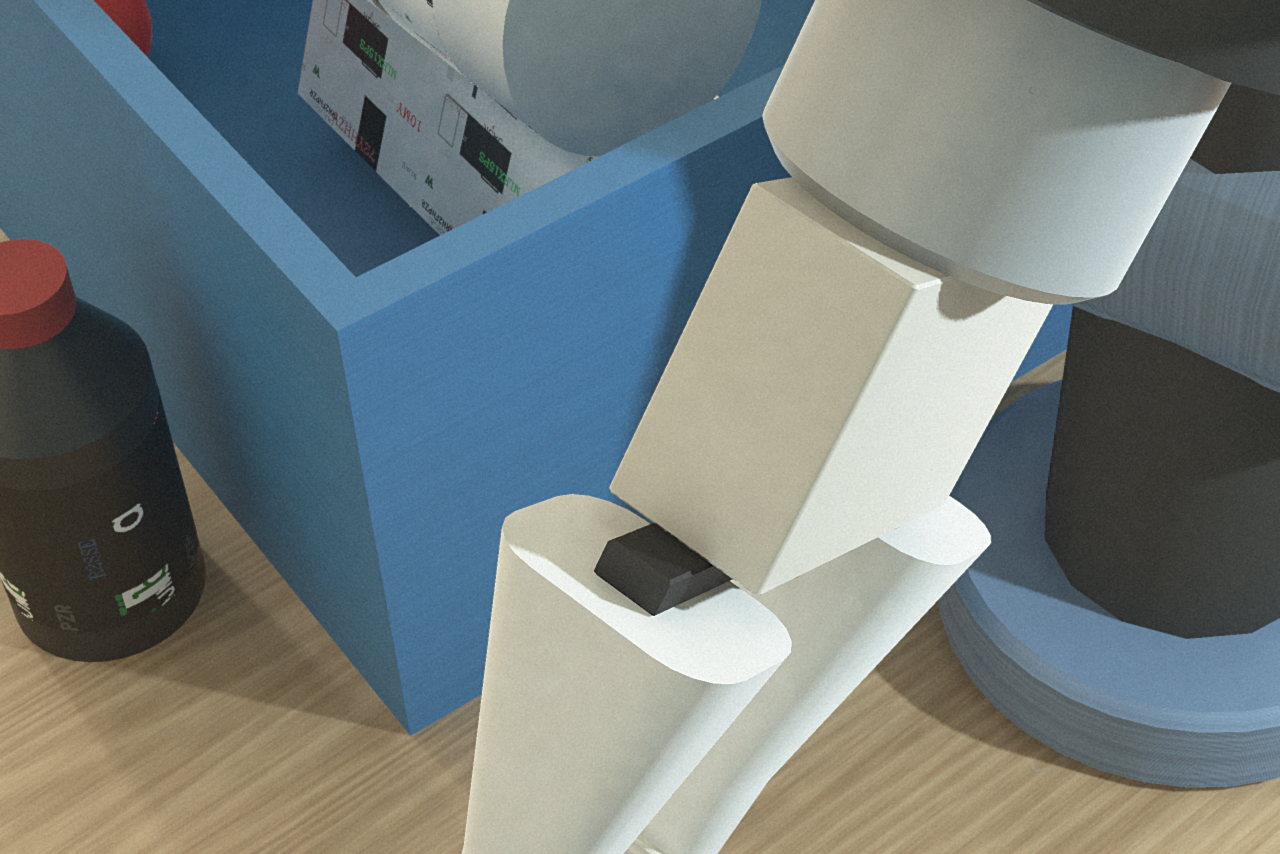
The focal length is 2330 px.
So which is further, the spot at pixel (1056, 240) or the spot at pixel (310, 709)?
The more distant is the spot at pixel (310, 709).
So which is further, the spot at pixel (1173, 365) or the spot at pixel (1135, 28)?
The more distant is the spot at pixel (1173, 365).
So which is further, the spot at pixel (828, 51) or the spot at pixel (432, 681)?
The more distant is the spot at pixel (432, 681).
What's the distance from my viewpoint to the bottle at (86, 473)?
Approximately 0.658 m.
